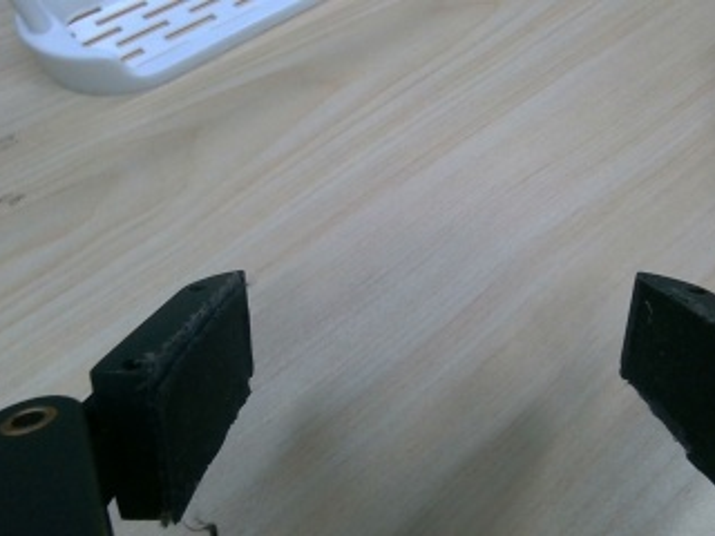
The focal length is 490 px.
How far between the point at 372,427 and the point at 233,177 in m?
0.090

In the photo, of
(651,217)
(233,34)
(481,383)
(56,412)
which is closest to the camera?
(56,412)

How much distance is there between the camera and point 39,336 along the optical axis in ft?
0.448

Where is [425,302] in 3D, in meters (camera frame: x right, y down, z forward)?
(0.019, 0.010, 0.133)

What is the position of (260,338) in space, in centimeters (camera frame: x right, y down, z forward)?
(-2.6, 1.9, 13.2)

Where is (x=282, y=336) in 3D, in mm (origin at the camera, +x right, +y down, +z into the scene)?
(-20, 18, 132)

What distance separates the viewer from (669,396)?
0.079m

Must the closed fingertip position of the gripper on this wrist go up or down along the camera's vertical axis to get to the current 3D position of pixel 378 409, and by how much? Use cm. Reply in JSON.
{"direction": "down", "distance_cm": 2.9}

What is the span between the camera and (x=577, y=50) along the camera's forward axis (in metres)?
0.181

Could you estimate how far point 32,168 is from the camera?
0.166 m

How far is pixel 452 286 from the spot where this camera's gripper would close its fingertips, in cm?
2.5

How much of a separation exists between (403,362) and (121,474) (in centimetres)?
7.3

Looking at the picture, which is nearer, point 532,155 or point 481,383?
point 481,383

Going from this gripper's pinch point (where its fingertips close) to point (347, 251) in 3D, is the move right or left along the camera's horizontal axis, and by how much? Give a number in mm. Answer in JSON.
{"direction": "left", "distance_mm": 22}

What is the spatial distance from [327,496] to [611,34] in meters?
0.196

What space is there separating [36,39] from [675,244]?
0.220 meters

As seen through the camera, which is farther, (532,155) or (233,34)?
(233,34)

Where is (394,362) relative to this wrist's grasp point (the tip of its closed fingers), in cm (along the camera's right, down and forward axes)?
(-0.9, 1.8, 1.4)

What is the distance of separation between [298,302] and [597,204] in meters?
0.096

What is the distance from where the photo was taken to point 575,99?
0.550ft

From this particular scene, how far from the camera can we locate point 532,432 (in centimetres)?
11.5

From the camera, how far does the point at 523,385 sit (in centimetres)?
12.0

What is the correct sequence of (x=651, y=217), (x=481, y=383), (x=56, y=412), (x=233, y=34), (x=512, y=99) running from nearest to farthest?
(x=56, y=412), (x=481, y=383), (x=651, y=217), (x=512, y=99), (x=233, y=34)

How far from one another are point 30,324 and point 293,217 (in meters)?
0.077

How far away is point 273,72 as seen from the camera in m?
0.182

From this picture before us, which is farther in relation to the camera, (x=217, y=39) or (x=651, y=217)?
(x=217, y=39)

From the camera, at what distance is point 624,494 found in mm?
106
